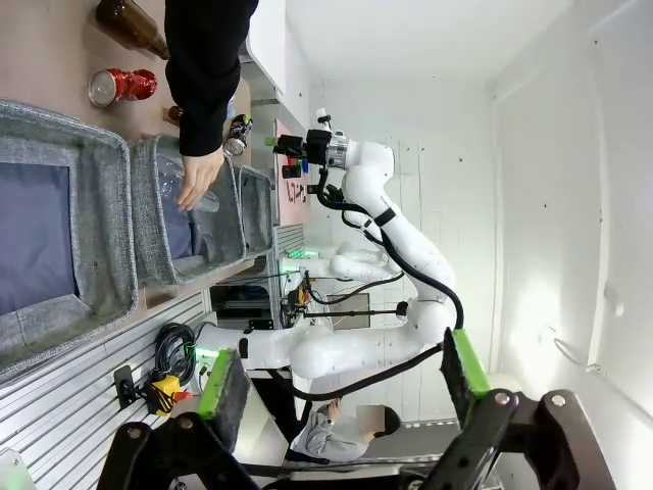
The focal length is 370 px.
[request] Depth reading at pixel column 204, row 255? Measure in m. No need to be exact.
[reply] 0.7
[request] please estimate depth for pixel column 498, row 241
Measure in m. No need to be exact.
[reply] 3.2
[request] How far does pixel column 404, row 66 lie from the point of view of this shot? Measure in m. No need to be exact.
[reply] 2.8
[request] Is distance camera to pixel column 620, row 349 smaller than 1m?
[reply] no
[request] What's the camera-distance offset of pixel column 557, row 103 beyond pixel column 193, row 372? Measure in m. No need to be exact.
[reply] 1.1
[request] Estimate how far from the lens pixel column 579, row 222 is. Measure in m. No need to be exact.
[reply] 2.0
